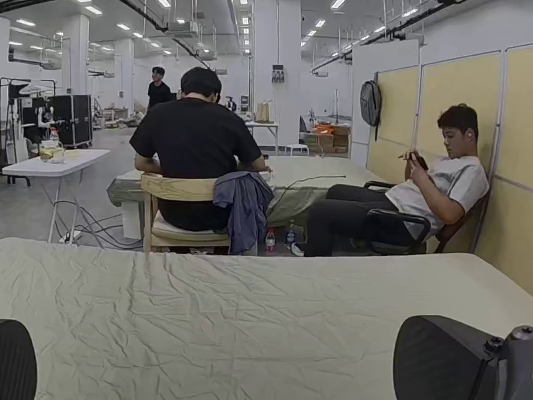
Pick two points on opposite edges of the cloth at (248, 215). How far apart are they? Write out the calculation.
Real size ≈ 33.4 cm
Opposite edges: (234, 172), (258, 244)
Size in pixels = sqrt((258 - 234)^2 + (244 - 172)^2) = 76 px
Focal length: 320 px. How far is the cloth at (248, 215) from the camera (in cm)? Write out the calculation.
Depth = focal length * real size / size in pixels = 320 * 33.4 / 76 = 140.6 cm
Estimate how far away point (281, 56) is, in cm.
633.0
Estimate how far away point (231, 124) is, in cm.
136.4
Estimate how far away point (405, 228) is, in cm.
132.9
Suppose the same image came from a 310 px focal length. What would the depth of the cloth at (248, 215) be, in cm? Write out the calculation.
Depth = focal length * real size / size in pixels = 310 * 33.4 / 76 = 136.2 cm
